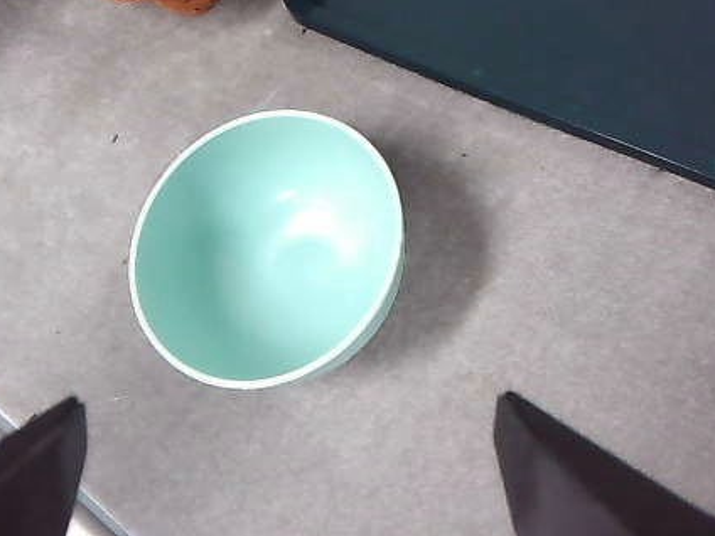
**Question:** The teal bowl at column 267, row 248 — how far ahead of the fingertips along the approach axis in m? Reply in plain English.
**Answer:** The teal bowl at column 267, row 248: 0.233 m.

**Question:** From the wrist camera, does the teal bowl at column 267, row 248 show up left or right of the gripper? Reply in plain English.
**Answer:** Confirmed: left.

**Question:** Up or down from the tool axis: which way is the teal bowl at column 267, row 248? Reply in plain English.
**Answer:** Go down.

